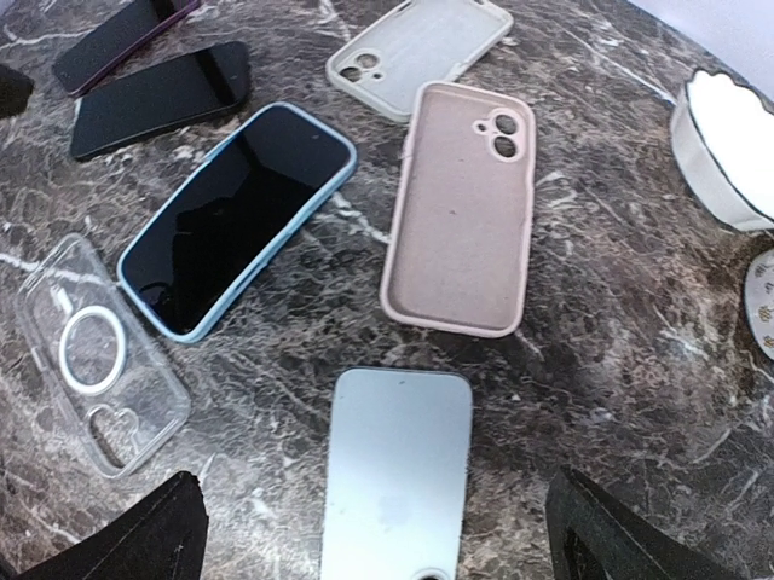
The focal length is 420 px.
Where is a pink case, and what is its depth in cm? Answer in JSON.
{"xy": [457, 254], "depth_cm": 22.1}
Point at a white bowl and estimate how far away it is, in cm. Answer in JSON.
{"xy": [721, 126], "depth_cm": 21.2}
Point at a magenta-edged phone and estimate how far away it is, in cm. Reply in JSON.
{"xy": [109, 45], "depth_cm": 26.9}
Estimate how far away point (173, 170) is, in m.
0.24
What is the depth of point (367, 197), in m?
0.24
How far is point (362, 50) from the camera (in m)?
0.26
